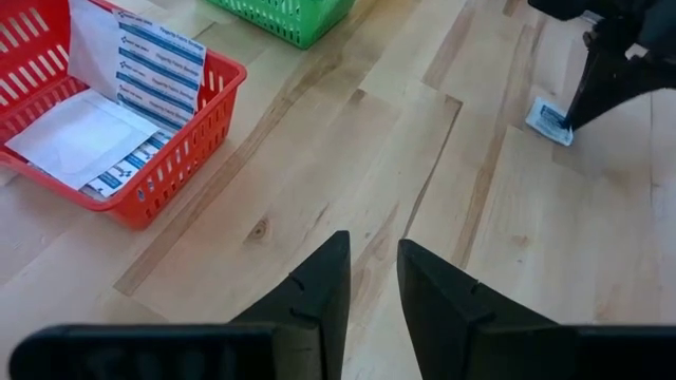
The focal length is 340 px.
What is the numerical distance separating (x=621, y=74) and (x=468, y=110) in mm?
115

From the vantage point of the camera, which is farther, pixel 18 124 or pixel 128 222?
pixel 18 124

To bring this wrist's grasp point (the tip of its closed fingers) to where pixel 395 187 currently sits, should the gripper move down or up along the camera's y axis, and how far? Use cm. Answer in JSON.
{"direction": "up", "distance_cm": 2.3}

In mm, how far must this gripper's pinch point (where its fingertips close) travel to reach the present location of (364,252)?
107

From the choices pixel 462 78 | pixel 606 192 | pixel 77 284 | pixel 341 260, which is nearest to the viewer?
pixel 341 260

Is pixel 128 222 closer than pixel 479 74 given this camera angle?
Yes

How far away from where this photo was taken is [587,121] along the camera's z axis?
300mm

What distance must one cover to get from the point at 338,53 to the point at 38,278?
0.881 ft

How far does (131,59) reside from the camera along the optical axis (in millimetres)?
215

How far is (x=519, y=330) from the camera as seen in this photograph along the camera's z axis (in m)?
0.05

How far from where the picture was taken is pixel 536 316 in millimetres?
62

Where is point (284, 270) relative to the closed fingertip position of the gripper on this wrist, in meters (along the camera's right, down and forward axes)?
(-0.043, 0.027, 0.091)

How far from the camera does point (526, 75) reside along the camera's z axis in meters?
0.35

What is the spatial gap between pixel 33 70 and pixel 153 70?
8.4cm

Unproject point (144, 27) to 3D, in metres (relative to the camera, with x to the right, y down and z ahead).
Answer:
(-0.119, -0.099, 0.204)

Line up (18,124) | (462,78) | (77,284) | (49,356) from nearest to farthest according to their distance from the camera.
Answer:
(49,356) → (77,284) → (18,124) → (462,78)

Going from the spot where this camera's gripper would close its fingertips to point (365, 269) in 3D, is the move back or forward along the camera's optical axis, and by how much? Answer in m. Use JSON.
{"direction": "forward", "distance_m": 0.100}

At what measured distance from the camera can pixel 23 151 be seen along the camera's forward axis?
0.648 feet

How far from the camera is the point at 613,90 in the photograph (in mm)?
275

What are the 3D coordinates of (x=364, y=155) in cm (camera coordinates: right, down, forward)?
(1.8, -2.7, 25.5)

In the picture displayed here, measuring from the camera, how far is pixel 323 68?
0.980ft

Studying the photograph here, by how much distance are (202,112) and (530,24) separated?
1.323 ft

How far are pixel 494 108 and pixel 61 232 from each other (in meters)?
0.34

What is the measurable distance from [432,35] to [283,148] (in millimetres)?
218

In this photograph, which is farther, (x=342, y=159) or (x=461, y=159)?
(x=461, y=159)

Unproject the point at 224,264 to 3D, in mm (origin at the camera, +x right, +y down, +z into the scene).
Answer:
(-67, 41, 196)

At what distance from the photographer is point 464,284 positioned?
7.3 cm
